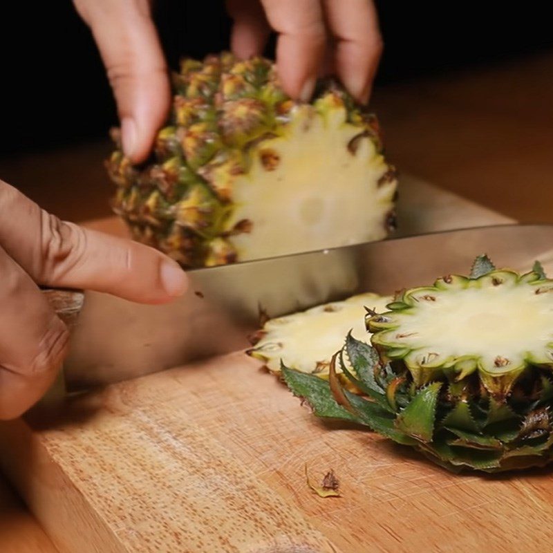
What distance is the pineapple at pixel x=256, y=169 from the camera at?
763 mm

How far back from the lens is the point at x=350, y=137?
775 mm

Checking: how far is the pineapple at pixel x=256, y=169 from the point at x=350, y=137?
49 mm

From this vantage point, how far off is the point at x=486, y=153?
1010 mm

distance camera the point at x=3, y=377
632 mm

